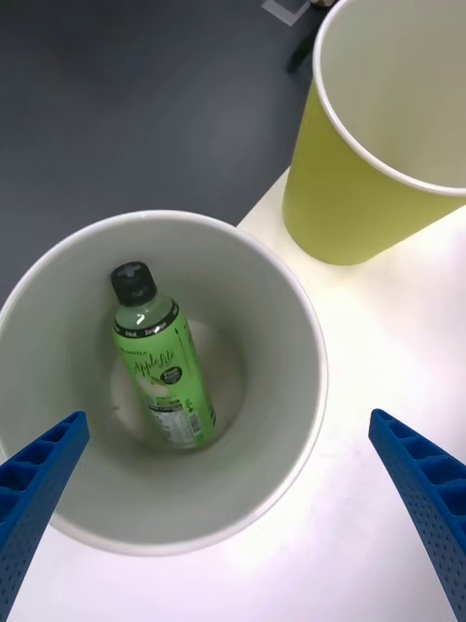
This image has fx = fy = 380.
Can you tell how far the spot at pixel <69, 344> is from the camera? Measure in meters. Its depth is about 0.319 m.
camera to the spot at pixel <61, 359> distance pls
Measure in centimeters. Its depth is about 31.0 cm.
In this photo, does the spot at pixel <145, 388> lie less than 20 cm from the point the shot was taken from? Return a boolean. false
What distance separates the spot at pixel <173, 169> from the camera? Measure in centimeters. About 137.8 cm from the camera.
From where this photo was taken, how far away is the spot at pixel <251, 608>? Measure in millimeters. About 413 mm from the camera.
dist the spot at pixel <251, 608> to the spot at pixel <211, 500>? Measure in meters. Best guess: 0.242 m.
